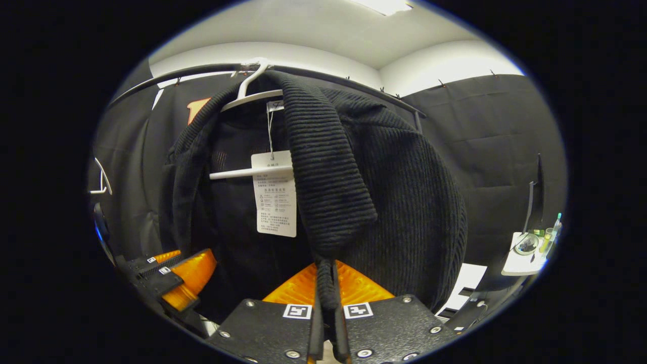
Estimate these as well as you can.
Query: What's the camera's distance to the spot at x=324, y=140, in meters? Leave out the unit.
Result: 0.098
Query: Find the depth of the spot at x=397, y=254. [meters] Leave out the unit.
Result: 0.110
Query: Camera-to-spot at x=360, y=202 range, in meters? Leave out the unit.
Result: 0.098
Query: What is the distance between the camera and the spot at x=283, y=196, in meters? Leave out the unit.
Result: 0.156
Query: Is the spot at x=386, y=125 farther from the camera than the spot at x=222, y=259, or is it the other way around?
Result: spot at x=222, y=259
